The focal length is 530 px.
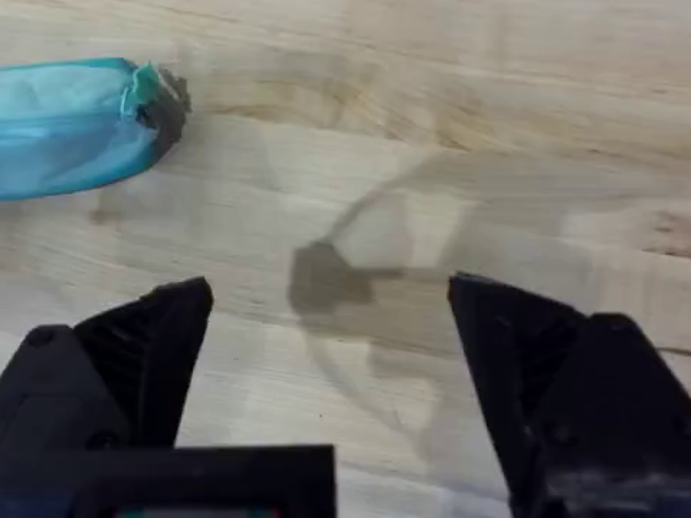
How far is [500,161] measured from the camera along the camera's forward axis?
337 mm

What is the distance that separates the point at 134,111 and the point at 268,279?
0.446 feet

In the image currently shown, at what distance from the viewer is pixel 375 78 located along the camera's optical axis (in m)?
0.34

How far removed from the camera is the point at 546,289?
0.34m

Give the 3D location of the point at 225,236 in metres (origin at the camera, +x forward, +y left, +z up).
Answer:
(0.361, 0.083, 0.016)

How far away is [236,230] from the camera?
360 mm

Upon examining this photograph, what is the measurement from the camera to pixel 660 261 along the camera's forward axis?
0.33 metres

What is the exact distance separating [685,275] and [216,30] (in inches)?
13.31

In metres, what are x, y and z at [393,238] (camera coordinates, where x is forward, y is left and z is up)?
(0.349, -0.032, 0.014)

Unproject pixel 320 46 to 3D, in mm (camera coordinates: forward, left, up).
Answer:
(342, 17, 139)

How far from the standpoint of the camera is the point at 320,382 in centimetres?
36.3

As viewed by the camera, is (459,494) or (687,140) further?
(459,494)

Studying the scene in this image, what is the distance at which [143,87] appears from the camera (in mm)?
305

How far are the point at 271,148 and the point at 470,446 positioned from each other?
24.0 centimetres

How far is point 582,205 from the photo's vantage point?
0.34 m

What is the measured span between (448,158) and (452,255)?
62mm

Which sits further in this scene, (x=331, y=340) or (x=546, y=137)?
(x=331, y=340)

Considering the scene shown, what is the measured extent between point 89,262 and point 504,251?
28.8cm

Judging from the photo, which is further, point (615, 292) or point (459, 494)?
point (459, 494)

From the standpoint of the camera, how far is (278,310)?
14.23 inches

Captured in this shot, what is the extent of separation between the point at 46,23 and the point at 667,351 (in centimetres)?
46.8
